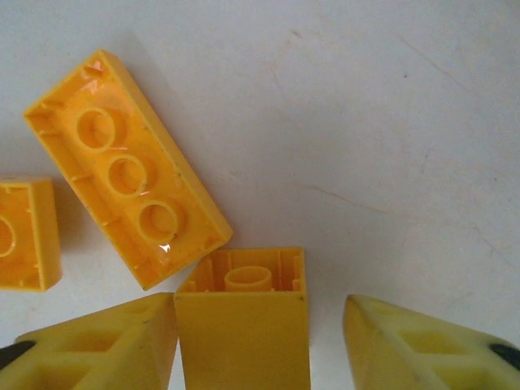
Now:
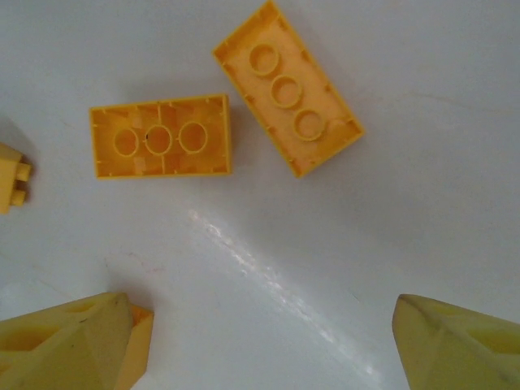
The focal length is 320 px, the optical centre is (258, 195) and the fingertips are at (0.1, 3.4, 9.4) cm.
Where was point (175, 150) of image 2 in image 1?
out of view
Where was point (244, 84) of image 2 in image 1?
[74, 161]
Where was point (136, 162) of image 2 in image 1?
out of view
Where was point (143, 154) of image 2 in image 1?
out of view
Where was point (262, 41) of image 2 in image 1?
[94, 107]
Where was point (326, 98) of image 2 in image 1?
[179, 190]
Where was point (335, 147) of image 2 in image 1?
[191, 256]
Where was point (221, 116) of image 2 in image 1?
[28, 213]
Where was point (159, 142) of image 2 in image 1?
out of view
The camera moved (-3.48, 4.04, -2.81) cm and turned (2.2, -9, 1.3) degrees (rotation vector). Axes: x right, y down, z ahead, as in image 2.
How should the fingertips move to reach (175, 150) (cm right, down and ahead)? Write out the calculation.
In image 1: out of view, so can't triangulate
Depth ≈ 13.3 cm
Right of the camera = (x - centre x) × depth / focal length = (175 - 258) × 13.3 / 320 = -3.4 cm
Down from the camera = (y - centre y) × depth / focal length = (150 - 195) × 13.3 / 320 = -1.9 cm
From the fingertips = (right, down, depth) - fingertips = (-3.4, -1.9, 13.3) - (0.1, 3.4, 9.4) = (-3.5, -5.3, 3.9) cm
Between the fingers? no
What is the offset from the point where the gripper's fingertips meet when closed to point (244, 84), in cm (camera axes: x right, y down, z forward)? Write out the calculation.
In image 1: (74, 161)
Lens distortion: small
Corrected for the turn = (74, 161) rotated by (-2.2, 9, -1.3) degrees = (136, 179)
Parallax in x = 136 - 244 = -108 px
Pixels from centre = 136 - 258 = -122 px
Depth = (focal length × move right - pixels from centre × move ahead) / parallax = (320 × (-3.48) - (-122) × (-2.81)) / (-108) = (-1113.6 - 342.82) / (-108) = -1456.42 / (-108) = 13.5 cm
Right of the camera = (x - centre x) × depth / focal length = (244 - 258) × 13.5 / 320 = -0.6 cm
Down from the camera = (y - centre y) × depth / focal length = (84 - 195) × 13.5 / 320 = -4.7 cm
From the fingertips = (right, down, depth) - fingertips = (-0.6, -4.7, 13.5) - (0.1, 3.4, 9.4) = (-0.7, -8.1, 4.1) cm
Between the fingers? no
